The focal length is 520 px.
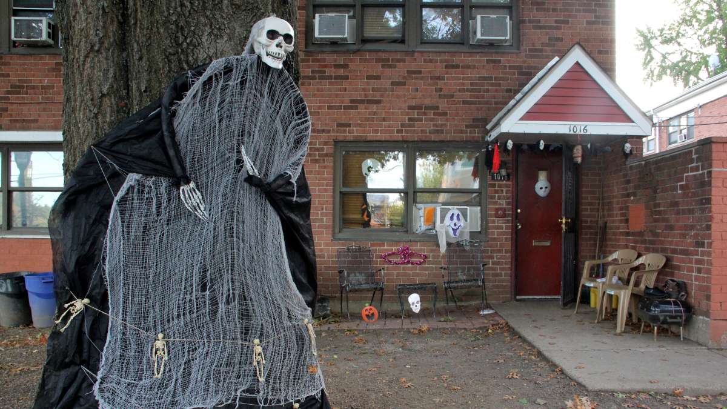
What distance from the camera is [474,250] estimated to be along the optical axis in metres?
7.79

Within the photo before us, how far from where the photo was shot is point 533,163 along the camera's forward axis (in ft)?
26.5

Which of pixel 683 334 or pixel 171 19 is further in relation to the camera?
pixel 683 334

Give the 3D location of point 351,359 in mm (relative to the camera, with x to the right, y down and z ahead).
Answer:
(-131, 1641, 5547)

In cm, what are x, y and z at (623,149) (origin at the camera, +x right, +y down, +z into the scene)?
(364, -77, 733)

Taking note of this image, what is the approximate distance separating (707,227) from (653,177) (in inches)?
47.7

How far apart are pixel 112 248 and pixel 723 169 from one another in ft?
19.2

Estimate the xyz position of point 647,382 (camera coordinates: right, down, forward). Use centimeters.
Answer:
(241, 151, 445)

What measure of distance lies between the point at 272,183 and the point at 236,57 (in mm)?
746

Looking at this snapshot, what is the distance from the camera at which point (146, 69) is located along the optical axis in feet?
10.3

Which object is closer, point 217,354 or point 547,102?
point 217,354

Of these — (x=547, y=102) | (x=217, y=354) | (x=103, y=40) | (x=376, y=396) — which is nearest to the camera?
(x=217, y=354)

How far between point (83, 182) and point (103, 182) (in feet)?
0.32

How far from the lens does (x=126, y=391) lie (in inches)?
103

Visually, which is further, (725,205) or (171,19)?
(725,205)

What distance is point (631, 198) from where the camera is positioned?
7168mm

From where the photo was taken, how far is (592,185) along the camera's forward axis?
809cm

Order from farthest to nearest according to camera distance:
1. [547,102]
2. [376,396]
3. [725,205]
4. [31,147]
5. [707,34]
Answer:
1. [707,34]
2. [31,147]
3. [547,102]
4. [725,205]
5. [376,396]

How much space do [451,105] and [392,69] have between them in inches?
40.5

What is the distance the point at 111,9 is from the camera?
333 centimetres

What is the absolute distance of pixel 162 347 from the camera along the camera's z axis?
2.63 meters

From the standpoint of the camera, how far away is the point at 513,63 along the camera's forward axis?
793 centimetres

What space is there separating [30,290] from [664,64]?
31686mm
